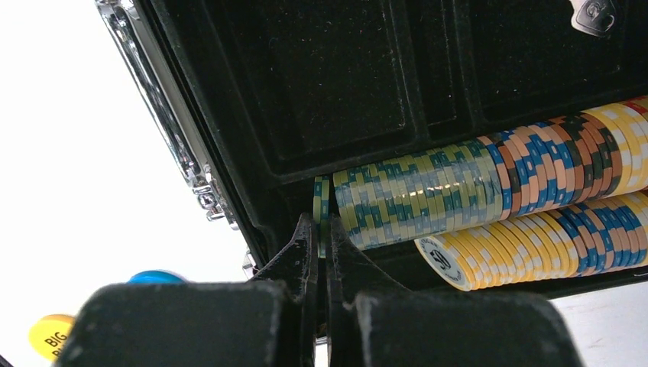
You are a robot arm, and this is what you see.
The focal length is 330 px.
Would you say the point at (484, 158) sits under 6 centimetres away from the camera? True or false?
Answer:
False
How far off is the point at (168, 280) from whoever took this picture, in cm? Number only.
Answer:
22.0
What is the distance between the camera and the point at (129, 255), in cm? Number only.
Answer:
21.4
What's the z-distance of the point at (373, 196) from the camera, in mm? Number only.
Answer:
147
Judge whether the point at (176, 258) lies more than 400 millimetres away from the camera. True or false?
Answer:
False
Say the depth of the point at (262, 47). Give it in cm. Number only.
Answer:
13.9
